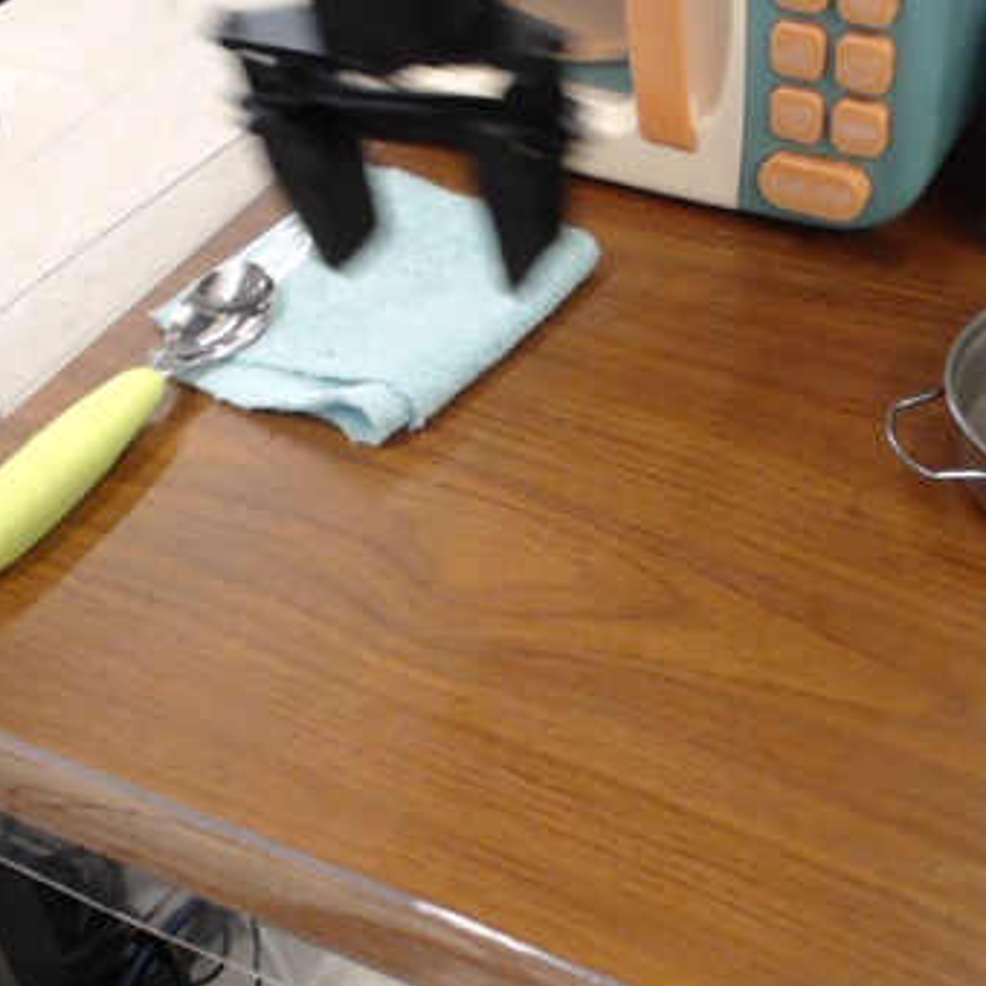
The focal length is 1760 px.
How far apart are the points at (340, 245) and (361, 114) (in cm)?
4.2
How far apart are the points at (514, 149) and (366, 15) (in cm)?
4.6
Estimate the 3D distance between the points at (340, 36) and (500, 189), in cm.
5.2
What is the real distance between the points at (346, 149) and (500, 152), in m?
0.07
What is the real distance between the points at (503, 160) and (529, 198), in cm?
1.2
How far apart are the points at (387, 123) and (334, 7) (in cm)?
3.6
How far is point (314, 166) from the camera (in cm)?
46.5
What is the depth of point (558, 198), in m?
0.47
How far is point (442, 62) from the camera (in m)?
0.42
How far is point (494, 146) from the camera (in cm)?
43.0
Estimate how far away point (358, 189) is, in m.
0.48
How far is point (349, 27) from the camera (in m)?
0.43
